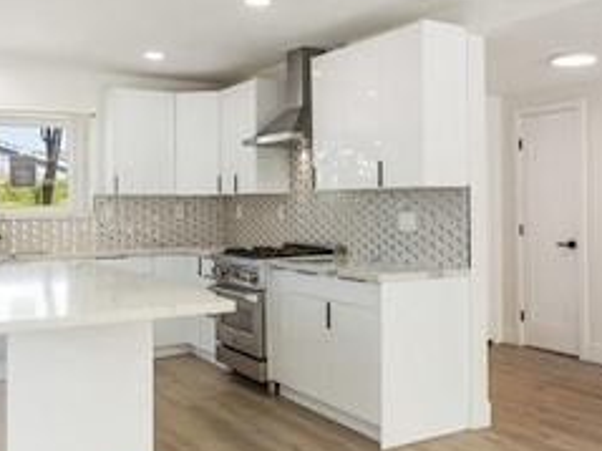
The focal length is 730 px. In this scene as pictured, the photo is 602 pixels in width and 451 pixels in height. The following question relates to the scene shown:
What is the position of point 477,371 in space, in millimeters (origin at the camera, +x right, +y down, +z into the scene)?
(1028, 843, 4164)

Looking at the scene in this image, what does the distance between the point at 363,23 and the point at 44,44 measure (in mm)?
2290

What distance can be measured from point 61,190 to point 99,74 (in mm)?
1050

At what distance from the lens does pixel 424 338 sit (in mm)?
4002

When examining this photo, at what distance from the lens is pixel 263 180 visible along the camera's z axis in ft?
19.0

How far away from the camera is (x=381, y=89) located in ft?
13.5

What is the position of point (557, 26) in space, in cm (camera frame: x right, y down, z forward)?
(139, -108, 384)

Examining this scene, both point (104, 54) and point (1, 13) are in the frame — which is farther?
point (104, 54)

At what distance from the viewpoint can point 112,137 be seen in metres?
6.11

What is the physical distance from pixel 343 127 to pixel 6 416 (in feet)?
7.95

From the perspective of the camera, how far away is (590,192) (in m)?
5.76

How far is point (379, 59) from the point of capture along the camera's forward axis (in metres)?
4.13

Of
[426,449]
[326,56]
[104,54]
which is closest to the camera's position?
[426,449]

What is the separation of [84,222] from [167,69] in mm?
1504

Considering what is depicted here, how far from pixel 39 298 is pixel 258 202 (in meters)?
3.37

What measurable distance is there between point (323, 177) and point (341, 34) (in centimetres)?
101

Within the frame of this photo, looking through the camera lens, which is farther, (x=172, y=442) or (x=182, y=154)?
(x=182, y=154)

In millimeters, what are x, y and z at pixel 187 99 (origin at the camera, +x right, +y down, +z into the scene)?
(-957, -1082, 6242)

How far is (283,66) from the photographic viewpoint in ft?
18.9

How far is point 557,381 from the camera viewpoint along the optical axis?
516 cm

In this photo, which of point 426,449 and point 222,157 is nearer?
point 426,449

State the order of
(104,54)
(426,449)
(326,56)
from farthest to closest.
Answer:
1. (104,54)
2. (326,56)
3. (426,449)

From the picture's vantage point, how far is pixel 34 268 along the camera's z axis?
487 cm
